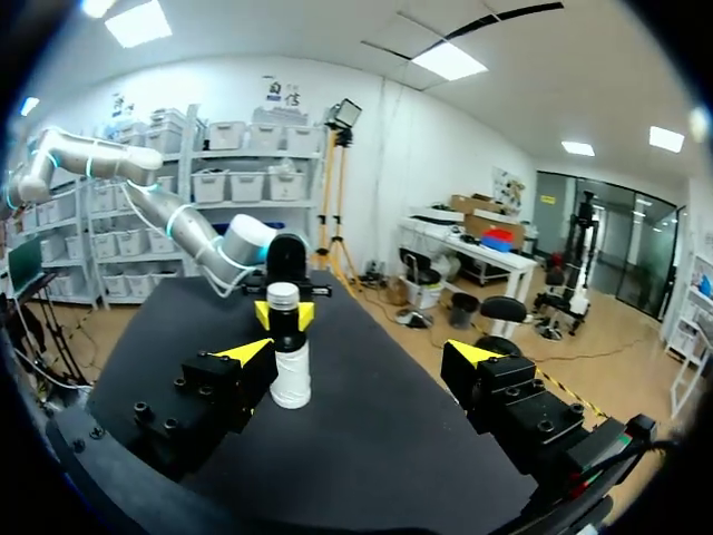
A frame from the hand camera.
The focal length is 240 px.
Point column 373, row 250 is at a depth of 2.7 meters.
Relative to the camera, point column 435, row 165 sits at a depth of 2.6 meters.
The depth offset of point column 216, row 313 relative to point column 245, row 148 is -1.0 meters.
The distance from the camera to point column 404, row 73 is 1.9 meters.
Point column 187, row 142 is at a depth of 1.3 meters.
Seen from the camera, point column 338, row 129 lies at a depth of 1.7 meters.
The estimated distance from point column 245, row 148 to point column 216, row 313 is 1.5 meters.
